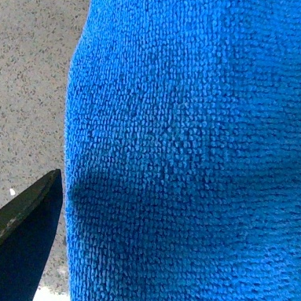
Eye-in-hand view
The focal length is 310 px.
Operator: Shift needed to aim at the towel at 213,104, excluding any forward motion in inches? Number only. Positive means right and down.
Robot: [0.3, -1.1]
